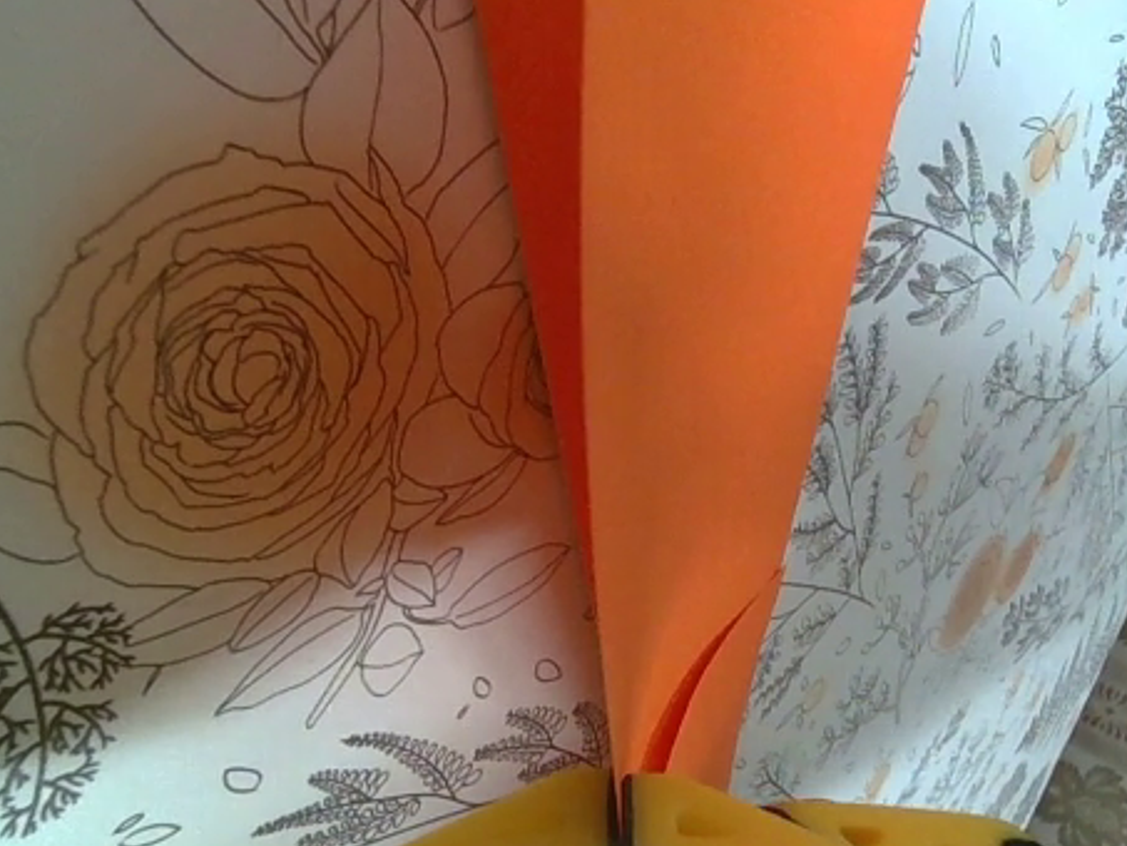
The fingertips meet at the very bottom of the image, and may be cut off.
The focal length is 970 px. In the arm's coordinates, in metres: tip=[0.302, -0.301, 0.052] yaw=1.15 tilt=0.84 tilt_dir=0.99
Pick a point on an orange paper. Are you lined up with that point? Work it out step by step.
Orange paper: pixel (722, 16)
Spot straight below the gripper: (389, 652)
Error right in the image ≈ 0.053 m
Error up in the image ≈ 0.063 m
Image right, in the arm's axes = (cos(yaw), sin(yaw)) = (cos(1.15), sin(1.15)) = (0.408, 0.913)
Image up, in the arm's axes = (-sin(yaw), cos(yaw)) = (-0.913, 0.408)
Move = error right × image right + error up × image up = 0.053 × (0.408, 0.913) + 0.063 × (-0.913, 0.408) = (-0.036, 0.074) m
Goal = tip + move = (0.302, -0.301) + (-0.036, 0.074) = (0.266, -0.227) m
Length of the move = √((-0.036)² + 0.074²) = 0.082 m
Lined up (within 0.02 m)? 0.082 ≥ 0.02, so no
